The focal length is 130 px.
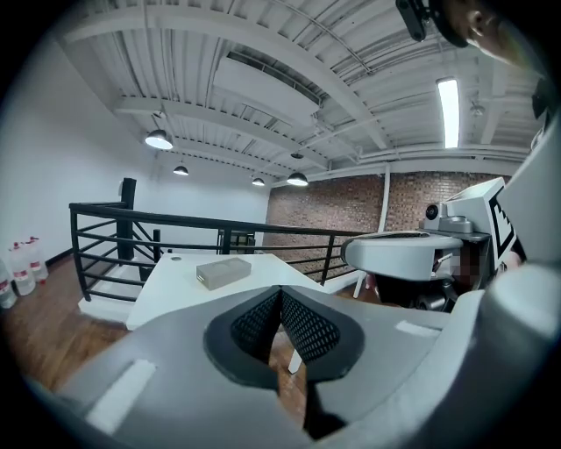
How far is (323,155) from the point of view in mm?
3801

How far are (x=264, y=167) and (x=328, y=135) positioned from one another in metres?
3.144

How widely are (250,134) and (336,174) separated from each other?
2.758 metres

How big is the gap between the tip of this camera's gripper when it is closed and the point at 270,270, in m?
0.741

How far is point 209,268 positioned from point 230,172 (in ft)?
21.682

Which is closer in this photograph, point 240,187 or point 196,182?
point 196,182

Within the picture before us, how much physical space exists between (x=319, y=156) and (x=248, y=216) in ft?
15.308

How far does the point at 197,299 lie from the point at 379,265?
1.836 feet

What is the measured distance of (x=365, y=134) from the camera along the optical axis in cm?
223.2

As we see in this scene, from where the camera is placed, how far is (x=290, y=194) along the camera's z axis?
5879mm

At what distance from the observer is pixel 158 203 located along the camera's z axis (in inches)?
180.15

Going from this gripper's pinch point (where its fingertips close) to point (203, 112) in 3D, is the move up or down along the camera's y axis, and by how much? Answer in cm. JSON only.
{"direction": "up", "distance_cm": 233.6}

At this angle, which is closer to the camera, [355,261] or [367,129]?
[355,261]

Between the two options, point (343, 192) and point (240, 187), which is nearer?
point (343, 192)

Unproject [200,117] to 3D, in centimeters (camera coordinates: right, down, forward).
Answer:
(-163.1, -214.1, 201.8)

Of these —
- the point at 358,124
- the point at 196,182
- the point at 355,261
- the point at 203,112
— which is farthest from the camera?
the point at 196,182

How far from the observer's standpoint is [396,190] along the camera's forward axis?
2372 millimetres

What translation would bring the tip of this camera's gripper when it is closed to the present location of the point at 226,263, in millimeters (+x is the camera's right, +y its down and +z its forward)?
(-285, 154, 526)

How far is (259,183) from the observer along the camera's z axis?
5512mm

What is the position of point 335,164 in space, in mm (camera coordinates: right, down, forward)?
(1775, -1914, 3922)

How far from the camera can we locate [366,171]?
2.964m

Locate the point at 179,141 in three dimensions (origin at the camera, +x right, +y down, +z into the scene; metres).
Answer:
(-3.360, -2.708, 3.336)

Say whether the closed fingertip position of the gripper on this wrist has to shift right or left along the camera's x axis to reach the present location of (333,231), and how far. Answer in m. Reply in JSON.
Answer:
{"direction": "right", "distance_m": 0.763}

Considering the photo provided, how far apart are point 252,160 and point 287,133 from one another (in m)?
2.187

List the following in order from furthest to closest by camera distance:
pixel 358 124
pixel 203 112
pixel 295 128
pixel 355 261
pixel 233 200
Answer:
pixel 233 200
pixel 295 128
pixel 203 112
pixel 358 124
pixel 355 261

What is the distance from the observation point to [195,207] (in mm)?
5504

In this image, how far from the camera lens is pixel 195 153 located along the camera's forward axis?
4.829 meters
